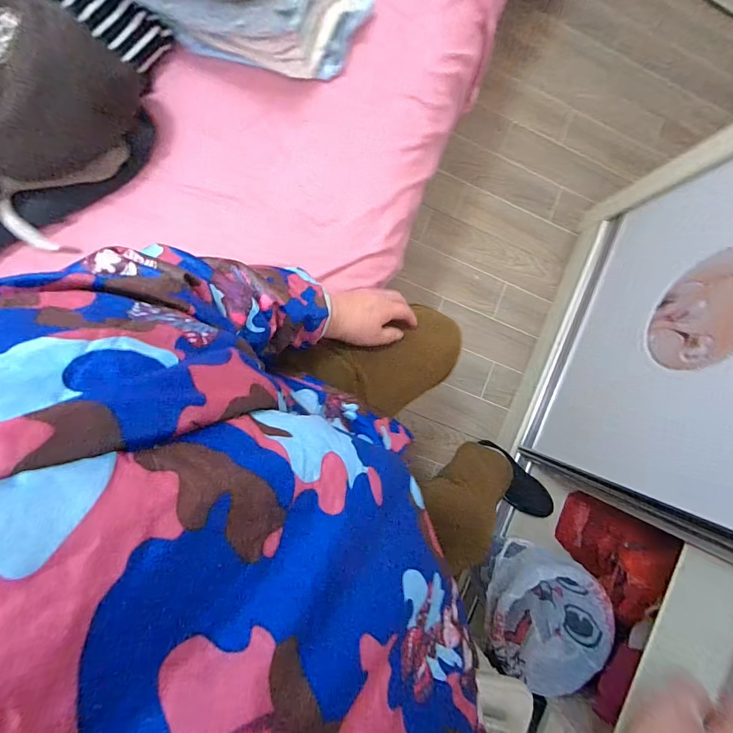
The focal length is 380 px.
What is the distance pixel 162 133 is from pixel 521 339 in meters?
1.09

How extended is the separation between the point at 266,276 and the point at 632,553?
1002mm

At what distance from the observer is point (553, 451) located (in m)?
1.02

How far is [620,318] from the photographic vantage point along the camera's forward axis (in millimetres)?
932

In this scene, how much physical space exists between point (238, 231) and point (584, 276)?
102.9 cm

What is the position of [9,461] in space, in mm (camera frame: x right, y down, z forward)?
(-76, 20, 81)

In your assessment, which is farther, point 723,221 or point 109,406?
point 723,221

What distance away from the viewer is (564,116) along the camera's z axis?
1253 mm

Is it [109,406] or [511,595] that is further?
[511,595]

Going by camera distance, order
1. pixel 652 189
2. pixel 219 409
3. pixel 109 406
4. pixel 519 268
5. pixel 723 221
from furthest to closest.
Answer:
pixel 519 268 > pixel 652 189 > pixel 723 221 > pixel 219 409 > pixel 109 406

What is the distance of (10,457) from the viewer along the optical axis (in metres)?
0.08

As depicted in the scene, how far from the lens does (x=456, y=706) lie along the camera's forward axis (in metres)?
0.20

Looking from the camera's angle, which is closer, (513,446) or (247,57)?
(247,57)

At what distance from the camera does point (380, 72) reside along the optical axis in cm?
57.6

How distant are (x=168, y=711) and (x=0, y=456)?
0.07 metres

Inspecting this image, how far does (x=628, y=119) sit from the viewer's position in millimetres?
1418

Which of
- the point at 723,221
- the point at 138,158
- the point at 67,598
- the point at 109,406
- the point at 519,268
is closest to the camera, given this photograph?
the point at 67,598

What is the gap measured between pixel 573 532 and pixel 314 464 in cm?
118.6

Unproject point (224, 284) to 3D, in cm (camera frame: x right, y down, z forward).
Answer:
(-12.4, -7.1, 32.8)

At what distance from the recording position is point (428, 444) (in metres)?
1.21

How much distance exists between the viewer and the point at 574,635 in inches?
35.03

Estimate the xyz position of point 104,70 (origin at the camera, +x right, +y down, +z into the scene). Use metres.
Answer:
(-0.308, -0.348, 0.444)

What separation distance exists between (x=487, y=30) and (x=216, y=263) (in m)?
0.69
